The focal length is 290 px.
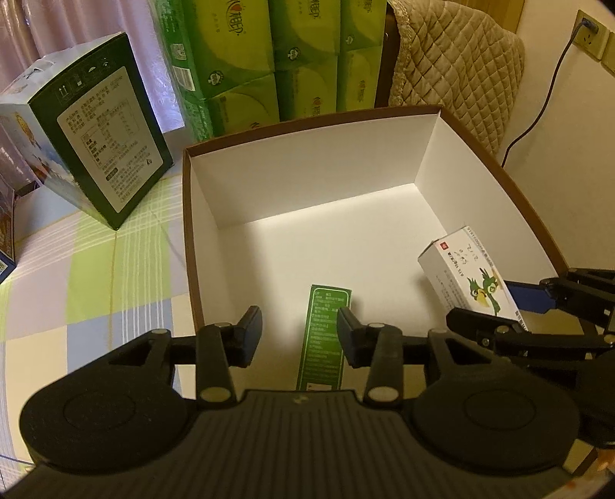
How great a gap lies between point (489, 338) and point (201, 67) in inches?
10.99

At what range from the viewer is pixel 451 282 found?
16.5 cm

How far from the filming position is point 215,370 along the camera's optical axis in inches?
2.76

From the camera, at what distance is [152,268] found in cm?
28.2

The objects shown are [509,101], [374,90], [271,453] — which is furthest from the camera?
[509,101]

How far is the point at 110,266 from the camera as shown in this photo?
281 millimetres

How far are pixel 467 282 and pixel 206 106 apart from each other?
0.250m

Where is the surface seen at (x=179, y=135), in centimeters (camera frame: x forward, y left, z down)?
(39.4, 18.8, -16.9)

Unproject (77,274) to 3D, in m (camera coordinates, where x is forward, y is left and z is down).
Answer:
(0.275, 0.276, 0.038)

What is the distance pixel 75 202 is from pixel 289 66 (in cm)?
32.6

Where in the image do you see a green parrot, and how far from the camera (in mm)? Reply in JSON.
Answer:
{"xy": [469, 276], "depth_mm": 162}

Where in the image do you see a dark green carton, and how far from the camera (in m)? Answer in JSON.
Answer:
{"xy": [103, 150], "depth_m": 0.242}

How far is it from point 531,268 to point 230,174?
272 millimetres

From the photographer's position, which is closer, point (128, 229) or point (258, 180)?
point (258, 180)

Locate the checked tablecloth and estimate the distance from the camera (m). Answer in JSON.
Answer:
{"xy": [96, 276], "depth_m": 0.275}

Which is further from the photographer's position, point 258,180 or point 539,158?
point 539,158

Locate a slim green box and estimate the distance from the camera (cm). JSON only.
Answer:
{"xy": [324, 338], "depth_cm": 18.9}

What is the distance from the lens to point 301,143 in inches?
9.27

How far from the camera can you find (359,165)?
0.280 metres

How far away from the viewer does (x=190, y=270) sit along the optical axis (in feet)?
0.503

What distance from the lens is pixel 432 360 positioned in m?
0.077
